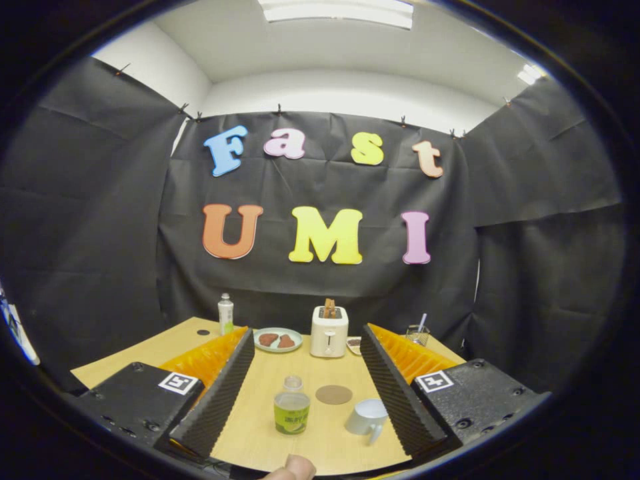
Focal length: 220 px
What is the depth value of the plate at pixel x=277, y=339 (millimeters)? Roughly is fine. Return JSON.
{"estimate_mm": 730}
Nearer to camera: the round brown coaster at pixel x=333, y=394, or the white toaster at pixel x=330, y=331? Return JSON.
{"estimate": "round brown coaster"}
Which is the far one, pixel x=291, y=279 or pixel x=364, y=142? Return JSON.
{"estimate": "pixel x=364, y=142"}
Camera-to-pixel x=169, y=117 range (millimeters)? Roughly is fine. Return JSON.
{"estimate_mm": 790}
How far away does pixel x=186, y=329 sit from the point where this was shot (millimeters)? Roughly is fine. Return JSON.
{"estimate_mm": 654}
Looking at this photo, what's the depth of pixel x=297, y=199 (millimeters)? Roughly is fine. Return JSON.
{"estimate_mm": 1023}
